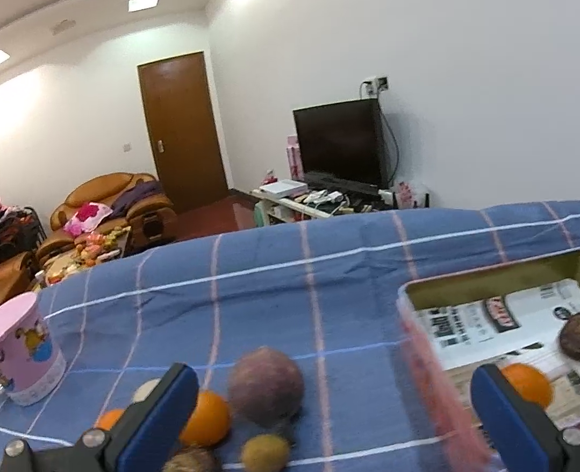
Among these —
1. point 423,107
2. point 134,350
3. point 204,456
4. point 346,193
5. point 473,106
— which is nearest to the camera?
point 204,456

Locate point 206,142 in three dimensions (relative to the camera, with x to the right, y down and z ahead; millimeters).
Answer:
(-1133, -1255, 4221)

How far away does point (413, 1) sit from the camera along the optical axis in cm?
112.7

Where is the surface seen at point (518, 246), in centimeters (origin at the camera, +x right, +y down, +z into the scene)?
(21.3, 0.5, 25.5)

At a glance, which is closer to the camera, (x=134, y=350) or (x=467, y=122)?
(x=134, y=350)

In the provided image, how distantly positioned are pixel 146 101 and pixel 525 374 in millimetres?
4479

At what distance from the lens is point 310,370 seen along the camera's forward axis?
0.731 ft

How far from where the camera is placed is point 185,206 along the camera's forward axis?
13.977 feet

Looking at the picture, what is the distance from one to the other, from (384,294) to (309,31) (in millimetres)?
2161

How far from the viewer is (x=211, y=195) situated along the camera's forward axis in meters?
4.417

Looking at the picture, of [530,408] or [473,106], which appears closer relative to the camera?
[530,408]

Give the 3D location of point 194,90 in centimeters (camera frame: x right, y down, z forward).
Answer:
(-129.8, -194.1, 395.8)

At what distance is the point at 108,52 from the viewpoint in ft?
10.803

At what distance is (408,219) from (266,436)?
0.749 ft

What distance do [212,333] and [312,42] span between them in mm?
2137

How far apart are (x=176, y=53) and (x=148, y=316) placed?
446.8 cm

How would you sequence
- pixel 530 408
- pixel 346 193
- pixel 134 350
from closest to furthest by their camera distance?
pixel 530 408, pixel 134 350, pixel 346 193

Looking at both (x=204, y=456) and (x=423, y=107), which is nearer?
(x=204, y=456)

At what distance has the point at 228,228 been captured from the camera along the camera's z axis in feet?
10.790

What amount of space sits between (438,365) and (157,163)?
14.225 feet

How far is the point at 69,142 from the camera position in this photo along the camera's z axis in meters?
3.330

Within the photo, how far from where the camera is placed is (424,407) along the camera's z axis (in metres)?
0.169

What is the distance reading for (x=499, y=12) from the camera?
0.806 metres
